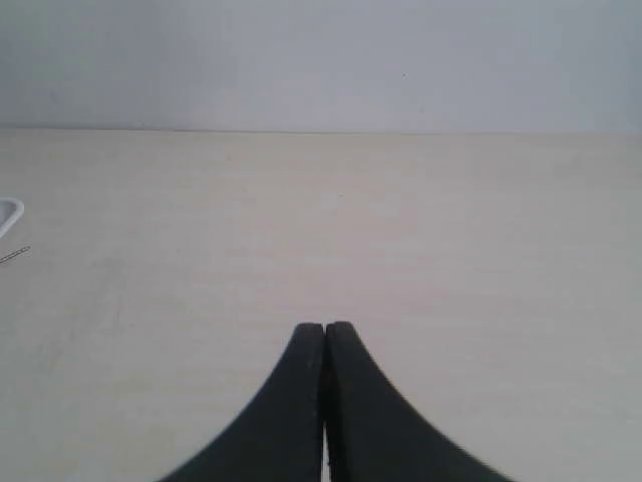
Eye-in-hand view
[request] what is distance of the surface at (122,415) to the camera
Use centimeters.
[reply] 31.1
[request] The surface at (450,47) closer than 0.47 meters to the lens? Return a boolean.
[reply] False
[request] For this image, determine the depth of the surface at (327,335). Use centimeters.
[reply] 10.8
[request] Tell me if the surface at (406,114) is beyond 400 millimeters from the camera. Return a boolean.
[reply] True
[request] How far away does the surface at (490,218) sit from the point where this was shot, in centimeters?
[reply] 50.5
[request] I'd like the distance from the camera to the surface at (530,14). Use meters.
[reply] 0.579
